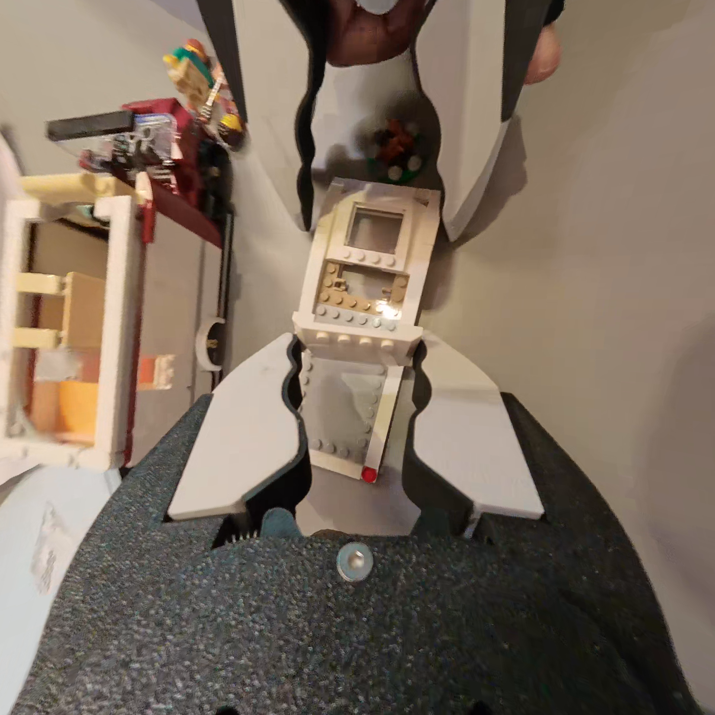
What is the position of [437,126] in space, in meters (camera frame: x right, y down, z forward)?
(0.045, -0.129, 0.168)

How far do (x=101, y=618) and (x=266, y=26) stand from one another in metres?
0.16

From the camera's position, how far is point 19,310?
13.3 centimetres

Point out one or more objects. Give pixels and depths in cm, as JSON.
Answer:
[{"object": "white studded slope brick", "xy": [358, 346], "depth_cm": 11.8}, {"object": "table", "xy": [580, 309], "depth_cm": 15.1}]

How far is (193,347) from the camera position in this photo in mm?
162

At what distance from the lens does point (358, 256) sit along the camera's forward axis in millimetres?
160

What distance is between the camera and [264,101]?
11.8 centimetres

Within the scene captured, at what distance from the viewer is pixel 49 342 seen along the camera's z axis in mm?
132

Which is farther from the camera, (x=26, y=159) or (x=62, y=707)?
(x=26, y=159)

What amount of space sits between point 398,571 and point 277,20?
0.16 metres

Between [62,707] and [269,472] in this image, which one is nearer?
[62,707]

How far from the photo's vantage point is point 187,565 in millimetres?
53

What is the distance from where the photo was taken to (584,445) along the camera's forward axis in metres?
0.15

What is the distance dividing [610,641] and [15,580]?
285mm

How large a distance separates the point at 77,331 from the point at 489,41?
7.59 inches

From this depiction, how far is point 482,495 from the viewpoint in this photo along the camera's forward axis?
6.4 cm

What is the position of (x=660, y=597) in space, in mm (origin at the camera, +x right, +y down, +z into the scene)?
(143, 113, 141)

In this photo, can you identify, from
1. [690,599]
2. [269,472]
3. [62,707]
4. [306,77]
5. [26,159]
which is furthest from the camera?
[26,159]
